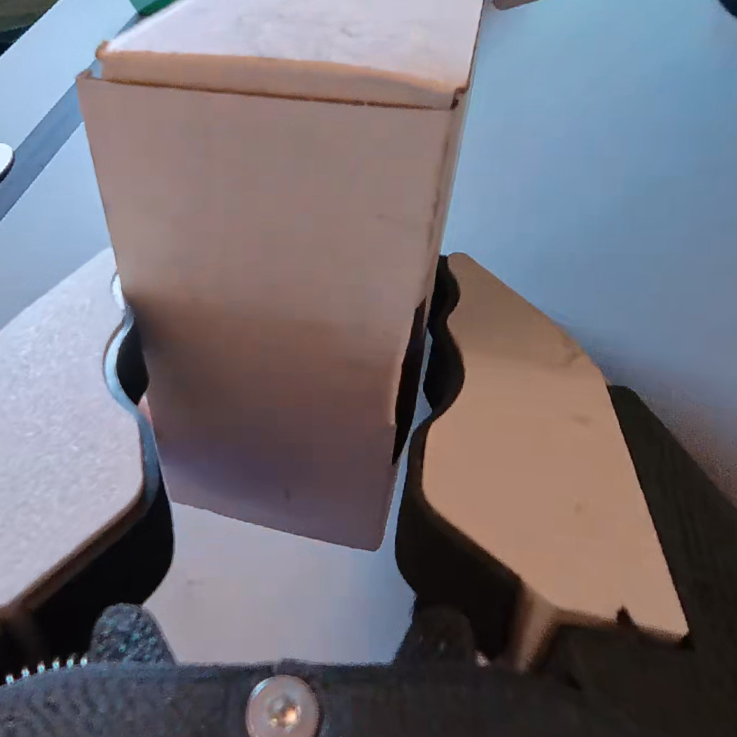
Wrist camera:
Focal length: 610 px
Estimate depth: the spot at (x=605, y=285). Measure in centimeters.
25.0 cm
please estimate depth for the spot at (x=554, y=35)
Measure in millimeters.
344 mm
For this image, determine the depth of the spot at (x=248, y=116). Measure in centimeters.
7.9 cm
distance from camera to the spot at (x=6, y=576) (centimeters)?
6.2 cm
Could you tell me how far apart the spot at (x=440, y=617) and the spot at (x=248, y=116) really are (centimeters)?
6.5 cm
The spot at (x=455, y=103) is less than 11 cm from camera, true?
yes
